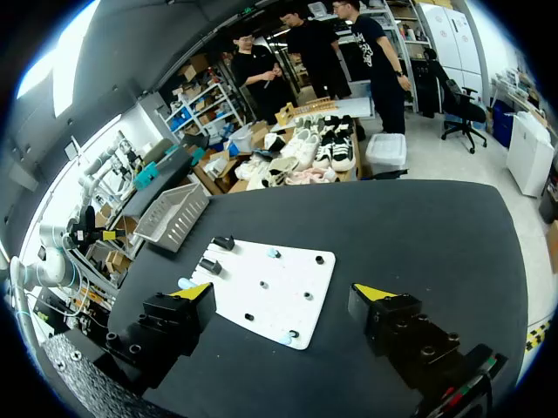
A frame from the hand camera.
Input: Figure out whether the surface at 229,97 or the surface at 156,184 is nearer the camera.
Output: the surface at 156,184
Input: How far into the scene is the surface at 319,341, counting from the camera (feet)?
Output: 0.7 feet
Input: Please tell me the depth of the surface at 225,320 as seen from the camera. In feet, please.
Output: 0.9 feet
Input: Estimate depth: the surface at 255,131. In feet, please.
Output: 5.9 feet
Input: the camera and the surface at 372,138 less than 6.8 feet apart? Return a boolean.
Output: true
